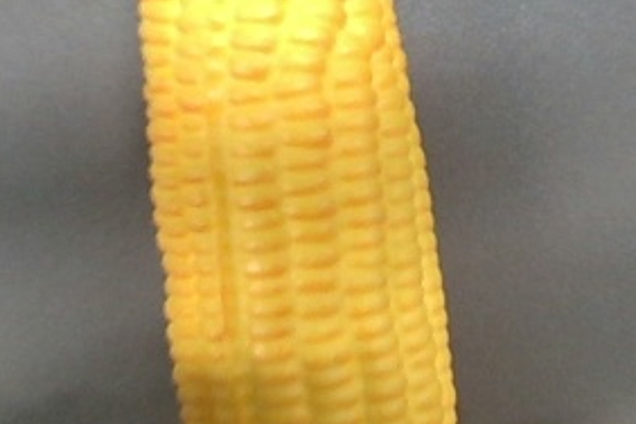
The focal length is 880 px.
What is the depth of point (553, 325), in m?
0.182
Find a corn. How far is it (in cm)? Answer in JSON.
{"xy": [296, 233], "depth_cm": 14.2}
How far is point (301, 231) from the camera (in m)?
0.142
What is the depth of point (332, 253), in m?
0.143
